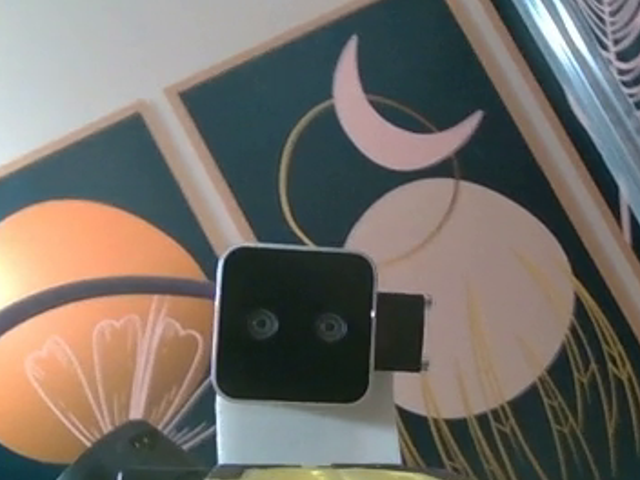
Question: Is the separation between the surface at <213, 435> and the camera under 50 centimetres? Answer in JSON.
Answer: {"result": false}

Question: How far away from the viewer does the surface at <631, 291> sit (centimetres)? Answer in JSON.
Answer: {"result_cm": 74.6}

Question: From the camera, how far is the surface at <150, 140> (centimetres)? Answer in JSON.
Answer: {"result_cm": 76.2}

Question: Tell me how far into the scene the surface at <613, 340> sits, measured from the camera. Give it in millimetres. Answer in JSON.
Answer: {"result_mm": 736}

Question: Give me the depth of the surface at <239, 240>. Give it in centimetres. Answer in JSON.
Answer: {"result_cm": 74.8}

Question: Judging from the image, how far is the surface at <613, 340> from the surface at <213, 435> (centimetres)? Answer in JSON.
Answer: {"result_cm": 42.8}

